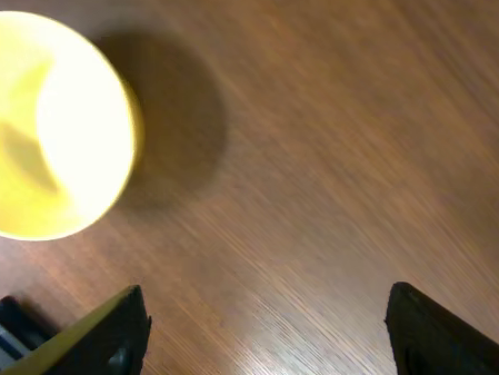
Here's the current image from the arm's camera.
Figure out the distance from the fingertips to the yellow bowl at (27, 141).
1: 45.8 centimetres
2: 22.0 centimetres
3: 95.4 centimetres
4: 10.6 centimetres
2
